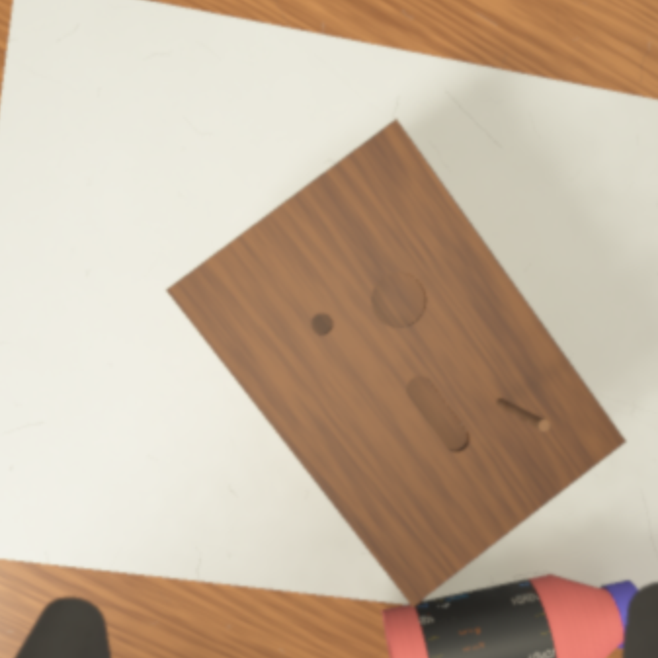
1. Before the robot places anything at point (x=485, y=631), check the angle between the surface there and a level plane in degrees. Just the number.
39
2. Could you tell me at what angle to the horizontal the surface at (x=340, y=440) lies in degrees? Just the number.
0
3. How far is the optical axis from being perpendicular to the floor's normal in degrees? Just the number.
86
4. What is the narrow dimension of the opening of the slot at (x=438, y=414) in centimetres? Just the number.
1.1
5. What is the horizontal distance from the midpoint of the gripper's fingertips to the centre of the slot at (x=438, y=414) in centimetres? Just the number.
4.9
